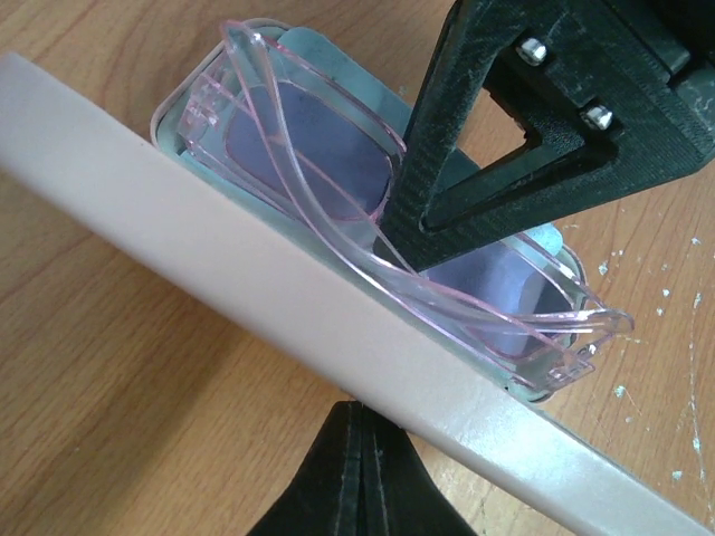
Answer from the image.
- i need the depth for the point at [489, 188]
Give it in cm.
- That's 11.6 centimeters.
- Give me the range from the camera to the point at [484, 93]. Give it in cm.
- 19.9 centimeters.
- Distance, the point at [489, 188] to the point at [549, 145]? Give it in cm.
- Roughly 1.7 centimeters.
